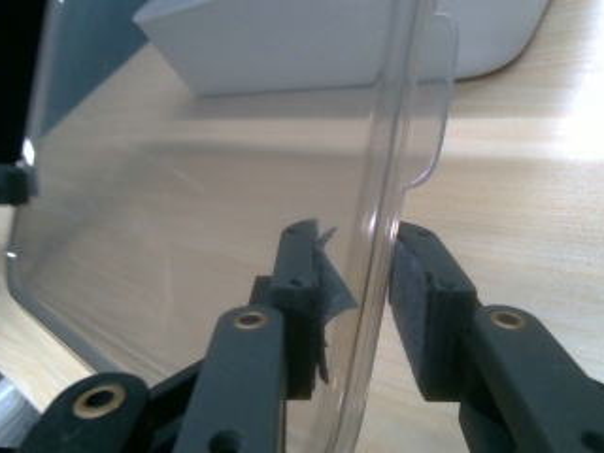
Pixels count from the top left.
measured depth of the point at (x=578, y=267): 142 mm
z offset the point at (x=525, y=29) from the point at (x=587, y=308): 73 mm
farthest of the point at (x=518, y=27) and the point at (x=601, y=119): The point at (x=518, y=27)
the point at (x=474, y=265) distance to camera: 160 mm
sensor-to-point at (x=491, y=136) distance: 198 mm
